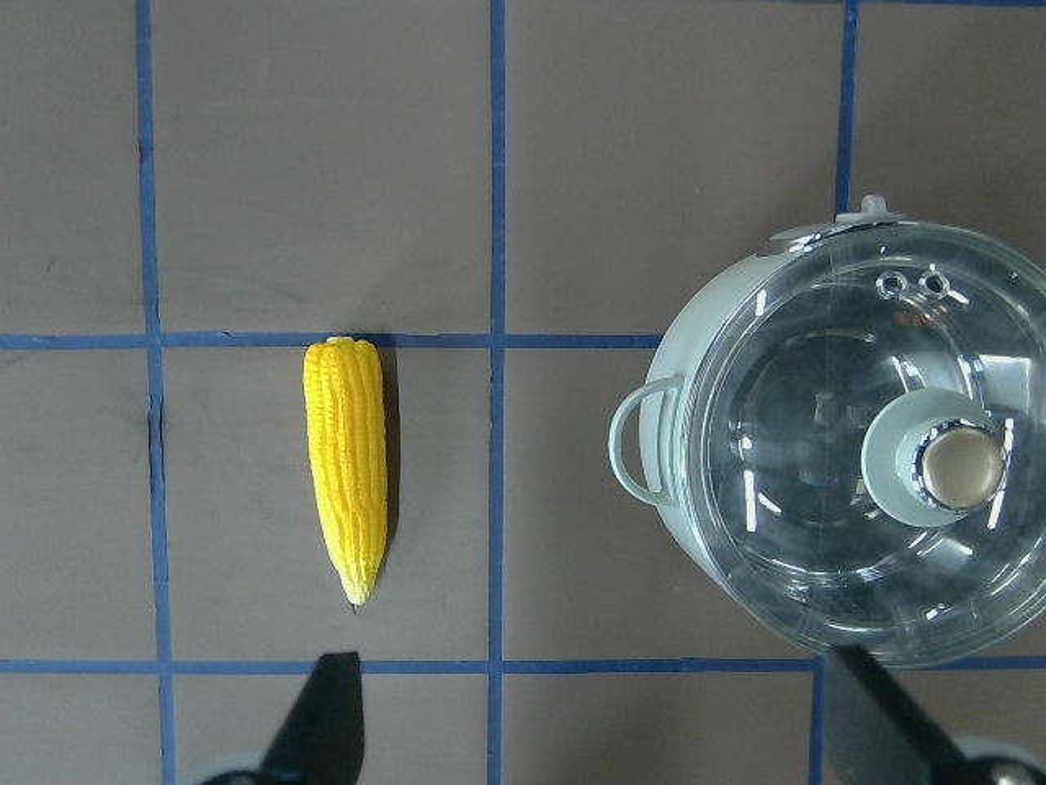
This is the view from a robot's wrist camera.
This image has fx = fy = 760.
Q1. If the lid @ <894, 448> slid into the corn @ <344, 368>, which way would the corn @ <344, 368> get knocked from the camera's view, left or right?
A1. left

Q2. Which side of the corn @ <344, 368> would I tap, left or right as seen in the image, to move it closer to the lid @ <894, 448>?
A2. left

